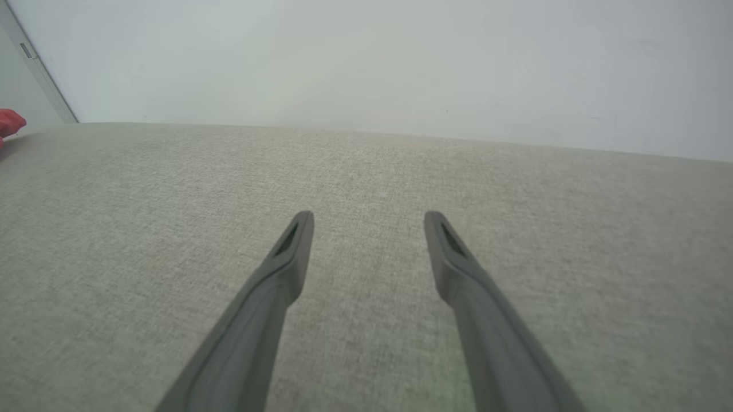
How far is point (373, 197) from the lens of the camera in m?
0.177

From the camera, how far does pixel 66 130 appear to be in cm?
37.9

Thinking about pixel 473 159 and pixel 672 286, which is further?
pixel 473 159

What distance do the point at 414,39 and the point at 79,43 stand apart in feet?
2.433

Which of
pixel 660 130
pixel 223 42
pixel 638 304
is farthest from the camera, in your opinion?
pixel 223 42

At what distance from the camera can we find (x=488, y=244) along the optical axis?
0.452 feet

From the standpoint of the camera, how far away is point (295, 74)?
0.485 metres

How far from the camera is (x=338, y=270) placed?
0.423 feet

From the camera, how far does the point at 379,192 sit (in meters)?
0.181

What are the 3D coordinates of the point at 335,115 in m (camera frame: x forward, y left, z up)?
(0.508, 0.055, 0.161)

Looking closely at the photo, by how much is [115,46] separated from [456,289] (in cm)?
81.9

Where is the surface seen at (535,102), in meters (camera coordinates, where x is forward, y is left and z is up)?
(0.405, -0.250, 0.150)

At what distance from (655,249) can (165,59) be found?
2.465ft

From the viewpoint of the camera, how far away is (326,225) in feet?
0.512

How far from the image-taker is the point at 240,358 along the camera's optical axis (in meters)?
0.060

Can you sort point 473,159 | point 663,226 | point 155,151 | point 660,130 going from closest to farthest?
point 663,226 → point 473,159 → point 155,151 → point 660,130

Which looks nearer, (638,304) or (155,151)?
(638,304)

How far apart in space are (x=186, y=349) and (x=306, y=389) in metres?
0.049

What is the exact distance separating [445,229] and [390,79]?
0.407 meters

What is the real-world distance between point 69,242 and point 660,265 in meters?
0.310

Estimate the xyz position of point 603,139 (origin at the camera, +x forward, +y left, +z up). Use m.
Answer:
(0.406, -0.357, 0.097)

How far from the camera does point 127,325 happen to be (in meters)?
0.110

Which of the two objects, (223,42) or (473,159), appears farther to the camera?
(223,42)
